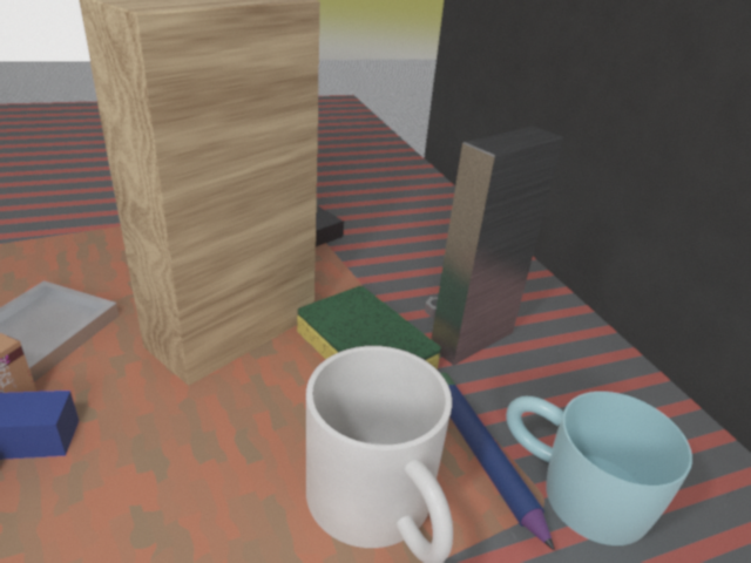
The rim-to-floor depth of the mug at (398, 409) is 82 millimeters.
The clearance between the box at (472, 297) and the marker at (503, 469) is 26 millimeters.
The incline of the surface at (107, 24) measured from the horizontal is 90°.
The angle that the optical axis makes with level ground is 33°.
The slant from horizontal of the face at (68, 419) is 90°.
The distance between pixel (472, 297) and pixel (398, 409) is 114 millimeters.
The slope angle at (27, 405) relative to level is 0°.
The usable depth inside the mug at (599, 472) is 56 millimeters.
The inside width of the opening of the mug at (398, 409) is 75 millimeters.
